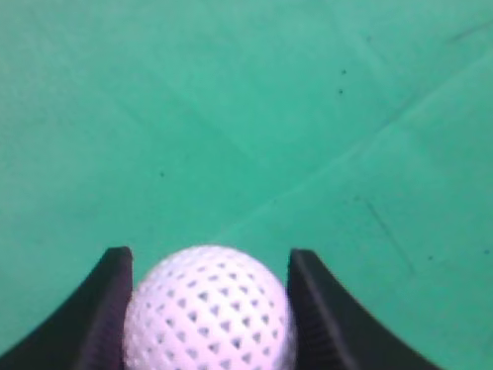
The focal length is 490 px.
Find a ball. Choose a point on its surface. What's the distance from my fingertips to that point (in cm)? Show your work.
Where the fingertips would meet: pixel (214, 288), depth: about 12.0 cm
Ball: pixel (210, 334), depth: about 9.3 cm
Forward = object depth - fingertip depth = 9.3 - 12.0 = -2.7 cm
Right of the fingertips: about -0.1 cm
Down from the fingertips: about 0.2 cm
Straight-line distance = sqrt(forward^2 + right^2 + down^2) = sqrt((-2.7)^2 + (-0.1)^2 + 0.2^2) = 2.7 cm
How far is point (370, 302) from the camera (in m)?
0.166
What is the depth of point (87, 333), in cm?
7.9
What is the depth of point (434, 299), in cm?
16.9
